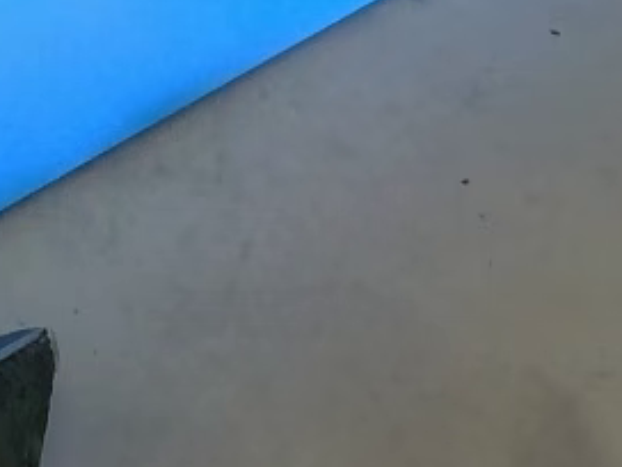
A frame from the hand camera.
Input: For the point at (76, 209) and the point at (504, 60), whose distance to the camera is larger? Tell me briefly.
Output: I think the point at (504, 60).
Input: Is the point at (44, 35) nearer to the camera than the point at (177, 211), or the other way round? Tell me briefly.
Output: The closer one is the point at (44, 35).
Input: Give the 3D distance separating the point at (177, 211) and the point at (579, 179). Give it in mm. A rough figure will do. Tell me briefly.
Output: approx 71 mm
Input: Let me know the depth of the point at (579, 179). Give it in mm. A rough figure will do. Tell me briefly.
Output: Roughly 162 mm.
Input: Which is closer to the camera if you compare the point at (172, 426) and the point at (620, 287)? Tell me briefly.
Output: The point at (172, 426), I think.
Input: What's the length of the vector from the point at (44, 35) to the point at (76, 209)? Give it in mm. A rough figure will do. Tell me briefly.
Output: Looks like 31 mm.
